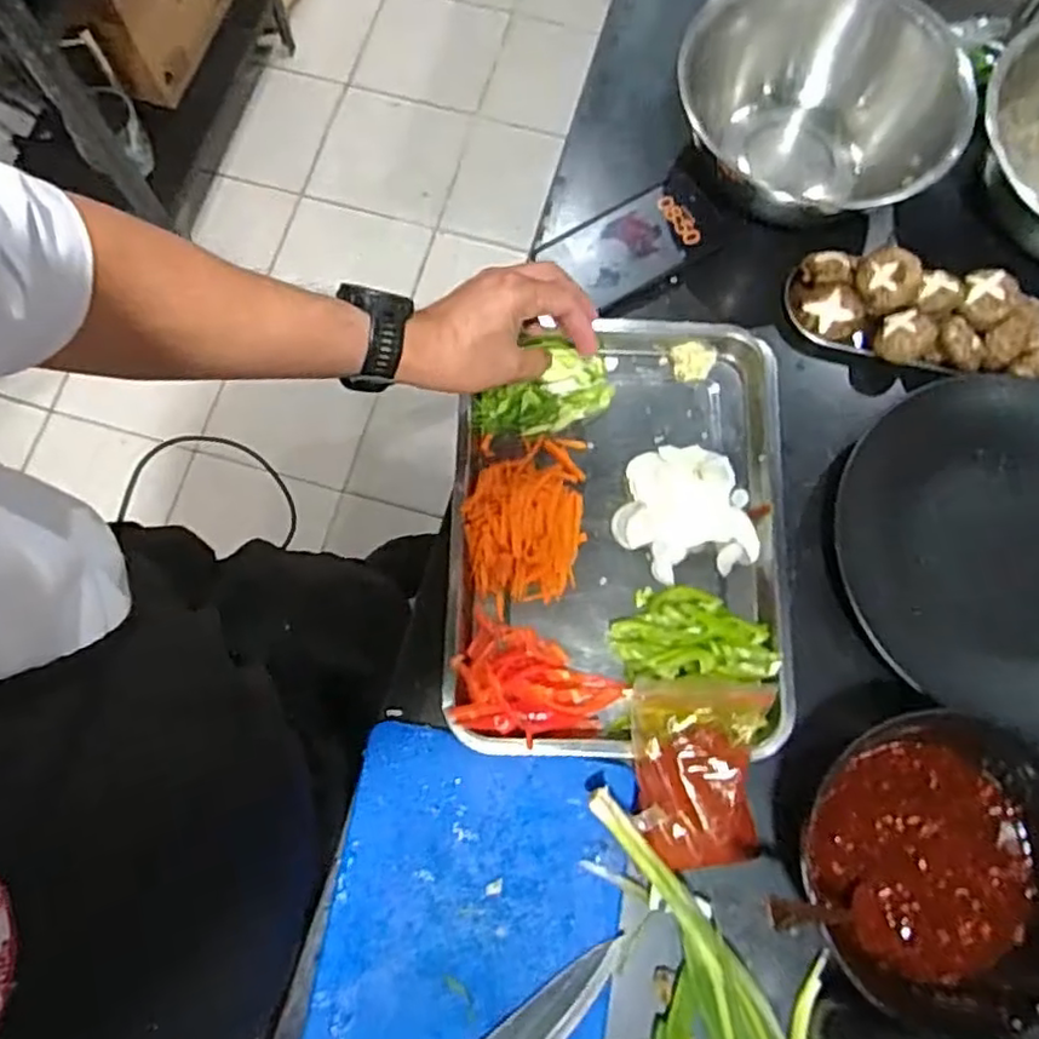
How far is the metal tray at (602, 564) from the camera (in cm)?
58.8
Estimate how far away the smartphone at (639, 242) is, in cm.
65.8
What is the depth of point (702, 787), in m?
0.50
